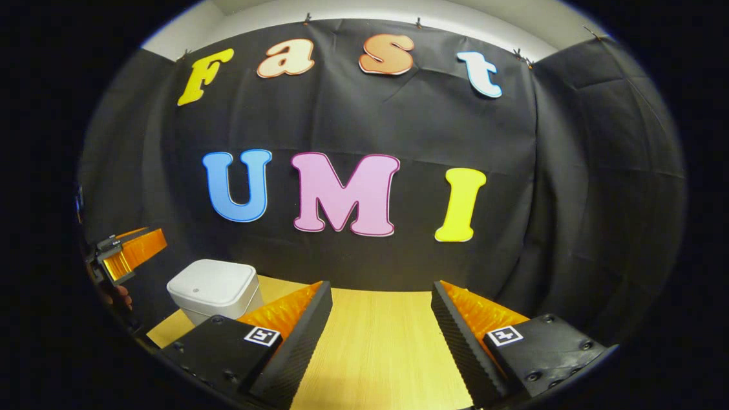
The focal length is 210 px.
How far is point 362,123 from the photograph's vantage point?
0.639 meters

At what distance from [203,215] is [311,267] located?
1.903ft

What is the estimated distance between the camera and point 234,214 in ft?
2.415

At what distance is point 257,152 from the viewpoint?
668mm

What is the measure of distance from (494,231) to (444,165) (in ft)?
1.216

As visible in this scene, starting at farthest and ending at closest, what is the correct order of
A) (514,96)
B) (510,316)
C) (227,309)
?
(514,96)
(227,309)
(510,316)

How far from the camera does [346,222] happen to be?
72.4 centimetres

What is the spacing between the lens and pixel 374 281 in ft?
2.683

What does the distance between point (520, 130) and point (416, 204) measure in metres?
0.573

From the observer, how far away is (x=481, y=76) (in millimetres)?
592

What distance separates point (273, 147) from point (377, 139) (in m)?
0.374

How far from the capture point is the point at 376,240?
0.743 m

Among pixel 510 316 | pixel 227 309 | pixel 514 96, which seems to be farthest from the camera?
pixel 514 96

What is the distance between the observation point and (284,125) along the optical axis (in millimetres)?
653

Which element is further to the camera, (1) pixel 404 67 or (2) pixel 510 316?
(1) pixel 404 67

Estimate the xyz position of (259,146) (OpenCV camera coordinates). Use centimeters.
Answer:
(-39.2, -24.4, 67.1)

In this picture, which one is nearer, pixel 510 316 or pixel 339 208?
pixel 510 316

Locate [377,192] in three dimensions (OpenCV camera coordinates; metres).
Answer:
(0.042, -0.047, 0.682)

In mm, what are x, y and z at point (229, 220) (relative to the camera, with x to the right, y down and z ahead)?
(-590, 79, 760)

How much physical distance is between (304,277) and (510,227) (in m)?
0.910

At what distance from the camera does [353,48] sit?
1.924ft

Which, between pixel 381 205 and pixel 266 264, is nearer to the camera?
pixel 381 205

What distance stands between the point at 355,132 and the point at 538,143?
0.759 meters
